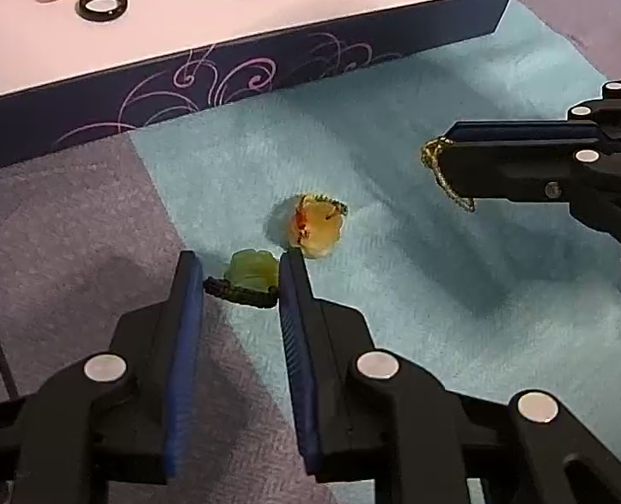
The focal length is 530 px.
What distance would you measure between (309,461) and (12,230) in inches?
4.67

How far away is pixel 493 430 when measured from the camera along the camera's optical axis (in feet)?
0.263

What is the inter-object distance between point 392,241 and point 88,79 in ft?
0.362

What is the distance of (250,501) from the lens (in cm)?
12.5

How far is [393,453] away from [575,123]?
0.412 ft

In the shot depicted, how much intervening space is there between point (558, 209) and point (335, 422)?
0.160 m

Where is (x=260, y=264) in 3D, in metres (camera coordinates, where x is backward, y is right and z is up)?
(-0.136, -0.013, -0.003)

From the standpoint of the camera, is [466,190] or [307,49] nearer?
[466,190]

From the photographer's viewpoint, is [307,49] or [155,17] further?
[155,17]

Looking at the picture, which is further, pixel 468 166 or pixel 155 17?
pixel 155 17

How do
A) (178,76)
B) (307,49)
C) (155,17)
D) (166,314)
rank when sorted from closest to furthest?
(166,314), (178,76), (307,49), (155,17)

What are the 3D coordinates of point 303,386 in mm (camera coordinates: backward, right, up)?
(-86, -1, -22)

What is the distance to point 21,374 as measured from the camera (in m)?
0.125

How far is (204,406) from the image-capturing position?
0.442 feet

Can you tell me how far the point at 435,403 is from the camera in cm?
7.9

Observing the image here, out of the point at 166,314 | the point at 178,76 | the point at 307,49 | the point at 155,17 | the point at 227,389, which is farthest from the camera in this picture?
the point at 155,17

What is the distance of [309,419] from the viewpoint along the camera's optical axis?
0.266 feet

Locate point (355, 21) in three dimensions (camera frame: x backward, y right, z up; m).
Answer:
(-0.186, 0.019, 0.086)

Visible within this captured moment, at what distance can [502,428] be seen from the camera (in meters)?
0.079

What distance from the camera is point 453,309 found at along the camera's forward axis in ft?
0.548

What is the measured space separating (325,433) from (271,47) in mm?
140

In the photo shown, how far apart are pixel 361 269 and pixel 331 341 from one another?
2.95 inches

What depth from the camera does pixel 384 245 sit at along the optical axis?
0.174 m
